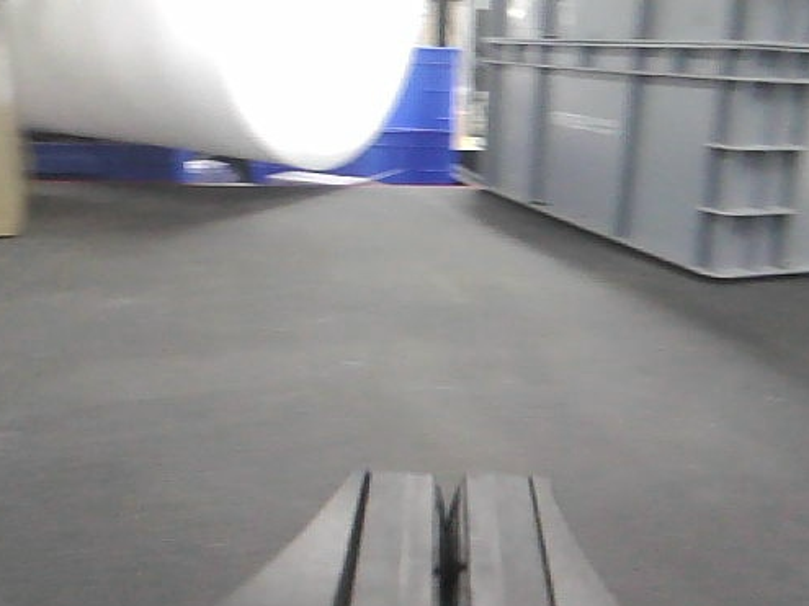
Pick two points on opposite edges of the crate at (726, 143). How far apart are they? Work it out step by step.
Physical size ≈ 22.1 cm
Edge pixels: (724, 276), (728, 45)
Apparent size = √((728 - 724)² + (276 - 45)²) = 231 px
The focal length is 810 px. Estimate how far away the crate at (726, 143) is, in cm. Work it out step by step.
Depth = focal length × physical size / apparent size = 810 × 22.1 / 231 = 77.5 cm
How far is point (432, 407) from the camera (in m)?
0.514
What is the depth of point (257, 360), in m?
0.575
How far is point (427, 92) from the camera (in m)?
1.455
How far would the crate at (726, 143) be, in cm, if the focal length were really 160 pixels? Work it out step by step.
Depth = focal length × physical size / apparent size = 160 × 22.1 / 231 = 15.3 cm
